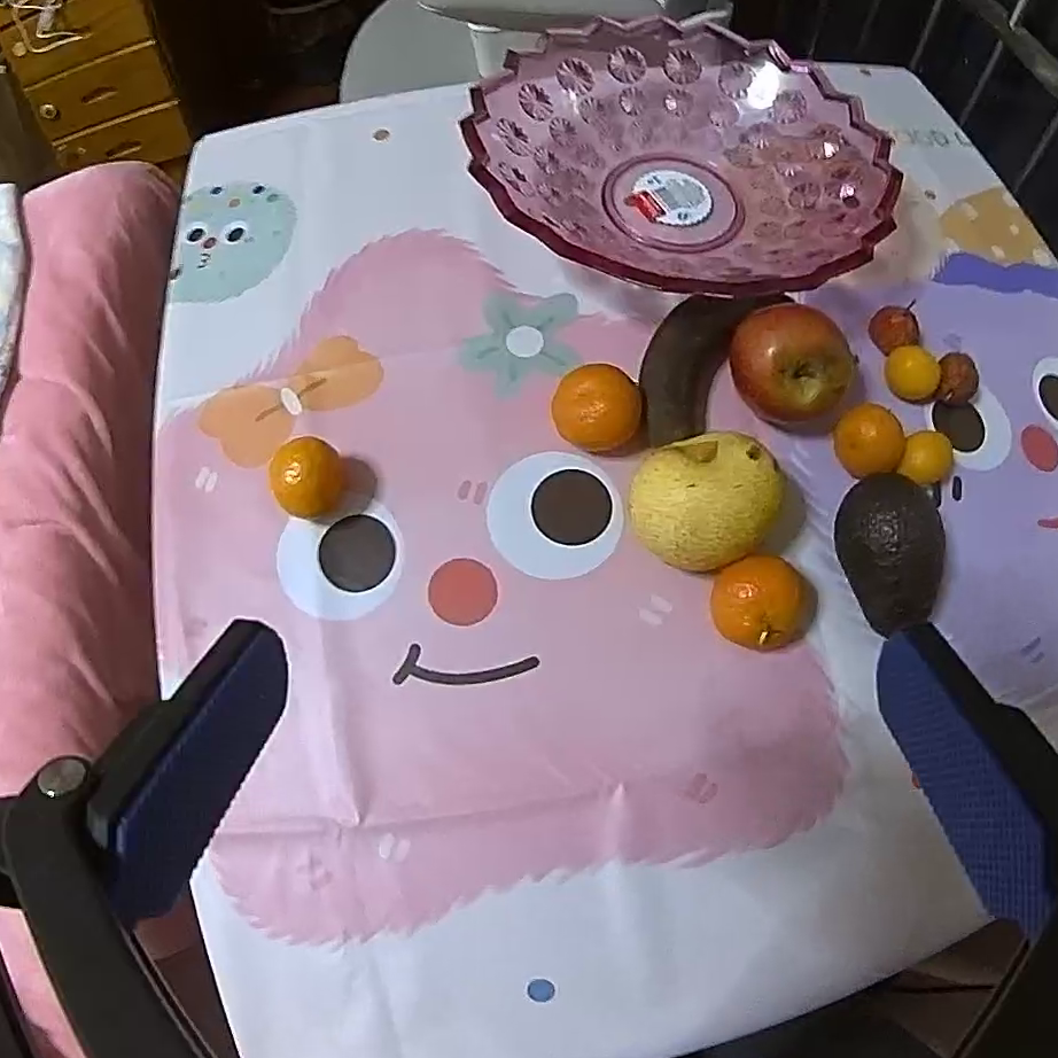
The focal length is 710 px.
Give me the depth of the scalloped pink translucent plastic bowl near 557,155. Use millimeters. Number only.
454
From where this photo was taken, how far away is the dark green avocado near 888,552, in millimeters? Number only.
308
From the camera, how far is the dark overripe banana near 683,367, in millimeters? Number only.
374
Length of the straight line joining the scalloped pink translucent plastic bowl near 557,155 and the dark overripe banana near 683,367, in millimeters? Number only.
186
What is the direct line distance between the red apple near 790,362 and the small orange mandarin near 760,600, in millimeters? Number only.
121
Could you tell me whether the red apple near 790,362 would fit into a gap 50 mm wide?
nope
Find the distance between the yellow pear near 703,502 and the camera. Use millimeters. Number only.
303
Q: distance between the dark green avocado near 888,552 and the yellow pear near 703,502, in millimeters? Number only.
97
